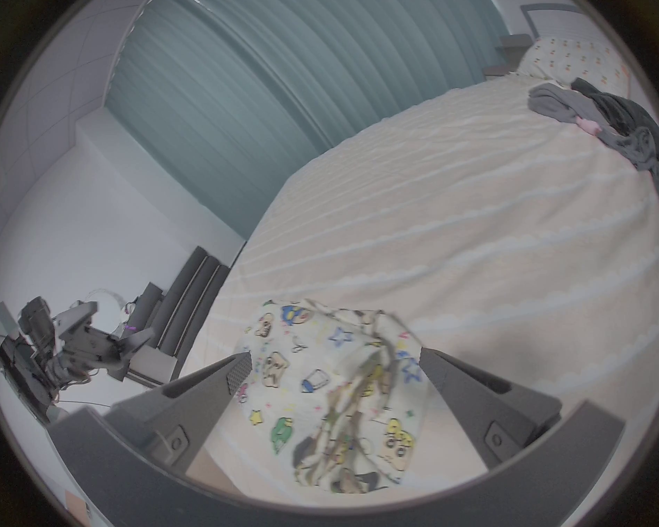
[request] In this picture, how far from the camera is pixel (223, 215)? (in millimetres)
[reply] I'd say 2060 mm.
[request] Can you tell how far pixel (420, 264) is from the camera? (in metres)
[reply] Roughly 0.224 m.
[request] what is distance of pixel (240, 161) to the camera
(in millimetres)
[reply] 1496 mm, roughly.
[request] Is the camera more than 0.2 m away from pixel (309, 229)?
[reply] Yes
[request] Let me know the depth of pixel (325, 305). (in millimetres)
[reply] The camera is 284 mm from pixel (325, 305).
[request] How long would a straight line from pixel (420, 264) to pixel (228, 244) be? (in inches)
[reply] Close to 93.5 in.
